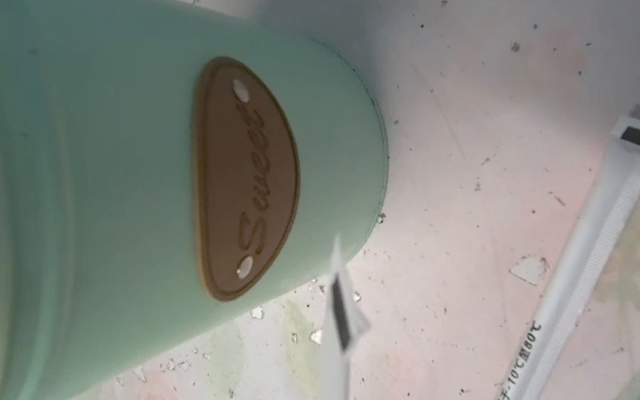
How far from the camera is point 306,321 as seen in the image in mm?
226

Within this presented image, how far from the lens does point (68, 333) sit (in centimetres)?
8.9

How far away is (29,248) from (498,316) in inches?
6.20

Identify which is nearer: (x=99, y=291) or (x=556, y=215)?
(x=99, y=291)

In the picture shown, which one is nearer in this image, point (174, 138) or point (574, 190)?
point (174, 138)

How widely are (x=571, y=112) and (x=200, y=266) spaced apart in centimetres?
13.0

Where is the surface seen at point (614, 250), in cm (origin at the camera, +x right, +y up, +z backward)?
(9.8, -1.6, -15.9)

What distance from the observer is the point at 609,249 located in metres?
0.159

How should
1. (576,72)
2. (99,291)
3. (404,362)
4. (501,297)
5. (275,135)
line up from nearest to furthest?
(99,291) → (275,135) → (576,72) → (501,297) → (404,362)

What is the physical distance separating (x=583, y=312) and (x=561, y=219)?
31mm

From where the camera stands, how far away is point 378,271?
0.204 metres

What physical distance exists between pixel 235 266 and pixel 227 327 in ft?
0.455

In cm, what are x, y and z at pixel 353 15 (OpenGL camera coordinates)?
(1.4, 7.2, -19.8)

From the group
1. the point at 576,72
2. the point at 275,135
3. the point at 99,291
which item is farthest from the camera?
the point at 576,72

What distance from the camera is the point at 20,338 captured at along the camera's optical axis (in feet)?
0.265

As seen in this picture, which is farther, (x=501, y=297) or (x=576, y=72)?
(x=501, y=297)

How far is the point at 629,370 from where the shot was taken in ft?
0.526

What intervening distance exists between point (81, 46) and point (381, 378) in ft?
0.560

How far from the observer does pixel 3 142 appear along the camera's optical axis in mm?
74

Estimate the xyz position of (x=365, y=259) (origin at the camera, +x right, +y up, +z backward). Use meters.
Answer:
(0.020, -0.024, -0.207)

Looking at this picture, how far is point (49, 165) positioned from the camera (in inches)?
3.14

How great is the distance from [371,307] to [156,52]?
0.140 metres

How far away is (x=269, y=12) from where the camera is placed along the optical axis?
0.717ft
